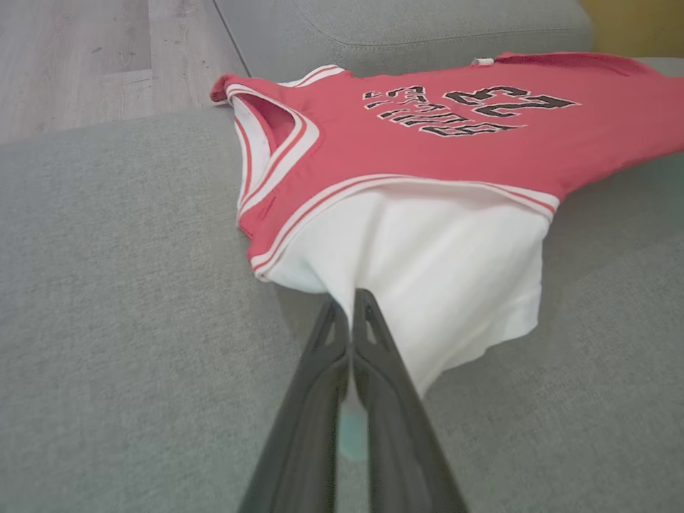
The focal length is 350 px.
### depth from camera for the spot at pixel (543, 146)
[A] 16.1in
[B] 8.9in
B

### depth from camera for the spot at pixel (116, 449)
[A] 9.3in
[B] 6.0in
B

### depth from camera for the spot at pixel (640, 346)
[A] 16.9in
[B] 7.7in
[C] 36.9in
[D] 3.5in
B

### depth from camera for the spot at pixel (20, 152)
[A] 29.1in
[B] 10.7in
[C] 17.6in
B

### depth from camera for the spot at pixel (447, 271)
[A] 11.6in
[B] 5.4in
B

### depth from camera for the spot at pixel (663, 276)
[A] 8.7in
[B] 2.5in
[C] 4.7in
A

